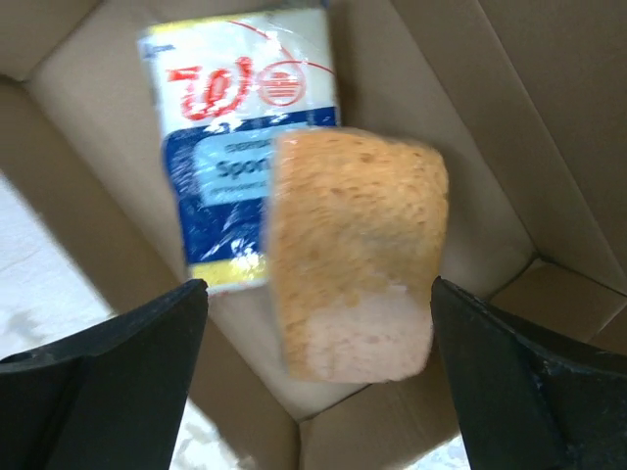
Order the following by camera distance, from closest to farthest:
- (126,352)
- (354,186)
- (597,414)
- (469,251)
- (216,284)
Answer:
(597,414)
(126,352)
(354,186)
(216,284)
(469,251)

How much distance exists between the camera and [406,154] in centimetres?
15.8

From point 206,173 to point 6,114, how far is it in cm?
9.1

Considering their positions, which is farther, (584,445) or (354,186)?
(354,186)

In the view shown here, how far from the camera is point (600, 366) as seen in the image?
0.215 feet

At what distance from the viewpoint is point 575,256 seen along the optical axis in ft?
0.609

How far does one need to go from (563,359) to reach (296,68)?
0.147m

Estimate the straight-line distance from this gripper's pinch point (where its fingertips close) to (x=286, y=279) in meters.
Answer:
0.019

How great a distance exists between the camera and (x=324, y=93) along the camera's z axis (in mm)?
169

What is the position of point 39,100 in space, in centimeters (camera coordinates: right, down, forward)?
(-14.3, -7.2, 19.4)

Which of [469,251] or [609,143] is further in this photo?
[469,251]

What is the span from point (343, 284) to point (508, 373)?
0.083m

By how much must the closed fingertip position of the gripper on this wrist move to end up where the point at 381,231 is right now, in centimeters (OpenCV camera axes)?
(2.6, -2.2, 0.9)

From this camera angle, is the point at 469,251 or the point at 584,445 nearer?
the point at 584,445

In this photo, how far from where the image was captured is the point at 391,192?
0.511 feet

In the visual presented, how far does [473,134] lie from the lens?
20.6 cm

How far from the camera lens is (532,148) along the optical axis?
0.163 meters

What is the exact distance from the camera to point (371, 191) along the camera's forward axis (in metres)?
0.155

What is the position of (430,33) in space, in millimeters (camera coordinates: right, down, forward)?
(52, -98, 181)

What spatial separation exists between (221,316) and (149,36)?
0.144 metres

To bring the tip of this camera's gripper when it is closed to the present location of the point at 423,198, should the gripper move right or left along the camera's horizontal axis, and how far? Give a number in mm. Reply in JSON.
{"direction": "right", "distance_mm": 43}

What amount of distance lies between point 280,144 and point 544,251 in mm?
159

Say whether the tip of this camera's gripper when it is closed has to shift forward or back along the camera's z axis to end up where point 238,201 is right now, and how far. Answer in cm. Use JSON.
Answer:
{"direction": "forward", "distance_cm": 2.6}

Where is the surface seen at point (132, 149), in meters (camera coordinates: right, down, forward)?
(-0.099, -0.048, 0.202)

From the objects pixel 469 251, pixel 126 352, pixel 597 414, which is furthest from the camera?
pixel 469 251

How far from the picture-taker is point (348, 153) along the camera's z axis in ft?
0.510
